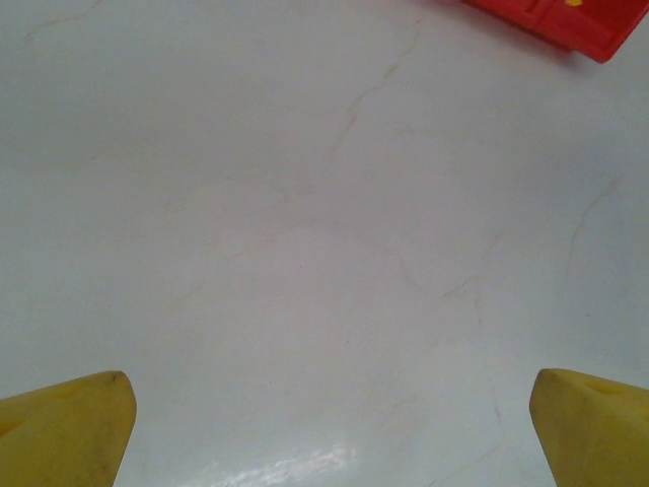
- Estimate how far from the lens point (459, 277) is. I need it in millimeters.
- 319 millimeters
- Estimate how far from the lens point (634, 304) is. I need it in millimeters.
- 441 millimeters
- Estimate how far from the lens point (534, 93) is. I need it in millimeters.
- 398 millimeters
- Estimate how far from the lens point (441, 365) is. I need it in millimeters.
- 299 millimeters
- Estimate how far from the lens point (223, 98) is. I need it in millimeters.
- 243 millimeters
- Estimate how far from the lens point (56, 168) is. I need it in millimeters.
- 197 millimeters
